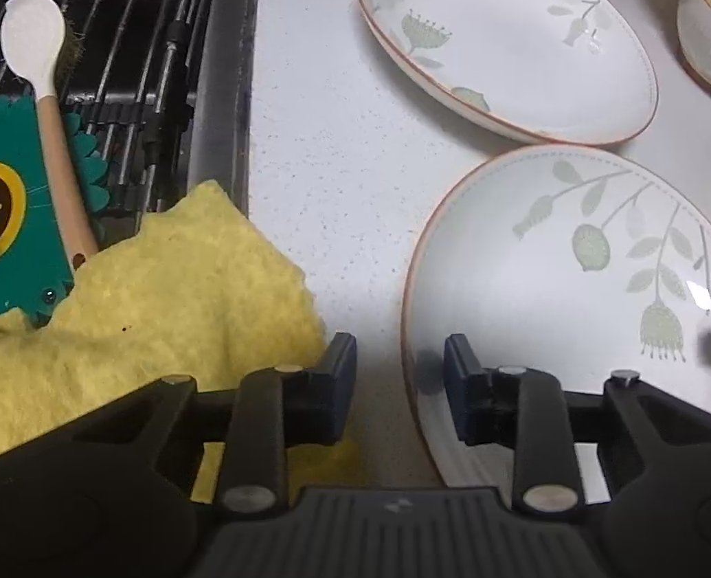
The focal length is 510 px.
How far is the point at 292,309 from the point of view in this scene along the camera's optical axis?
18.6 cm

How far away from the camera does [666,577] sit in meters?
0.043

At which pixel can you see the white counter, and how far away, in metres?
[320, 139], 0.222 metres

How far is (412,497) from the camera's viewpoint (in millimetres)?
64

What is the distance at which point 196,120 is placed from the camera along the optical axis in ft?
0.694

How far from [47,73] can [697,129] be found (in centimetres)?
45.0

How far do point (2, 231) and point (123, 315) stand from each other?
13.6 centimetres

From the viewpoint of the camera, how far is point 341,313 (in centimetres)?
19.3

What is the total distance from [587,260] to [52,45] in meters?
0.340

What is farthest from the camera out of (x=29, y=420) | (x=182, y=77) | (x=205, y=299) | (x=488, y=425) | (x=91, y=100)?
(x=91, y=100)

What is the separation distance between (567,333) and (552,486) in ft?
0.486

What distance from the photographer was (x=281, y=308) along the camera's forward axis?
18.6cm

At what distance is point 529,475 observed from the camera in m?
0.068

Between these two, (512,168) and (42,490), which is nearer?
(42,490)

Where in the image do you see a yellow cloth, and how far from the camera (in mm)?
(128, 311), 186 mm

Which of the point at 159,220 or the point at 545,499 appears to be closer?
the point at 545,499

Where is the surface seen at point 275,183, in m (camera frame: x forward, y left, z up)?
(0.209, 0.034, 0.043)

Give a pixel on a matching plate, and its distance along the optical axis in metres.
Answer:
(505, 36), 0.271 metres

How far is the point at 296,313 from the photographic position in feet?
0.611

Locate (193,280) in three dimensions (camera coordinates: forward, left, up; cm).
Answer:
(18.3, 6.0, 0.2)

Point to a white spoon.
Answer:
[35, 36]
